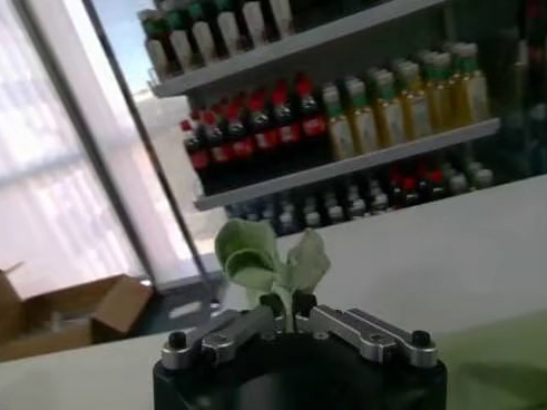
Relative to the spot at 538,72, how far back does the spot at 354,81 sit, in cm? Roughly is fine. Spell it out. twenty-one centimetres
please estimate depth for the spot at 89,220
Use cm. Roughly is fine. Spell it out. two hundred centimetres
For this image, determine the depth of the spot at 322,211. Use cm. Roughly is fine. Spell it out. one hundred twenty-three centimetres
How far away does the spot at 68,55 sit from the point where this was shot, in cm? Roughly is fine. Spell it out. one hundred sixty-five centimetres
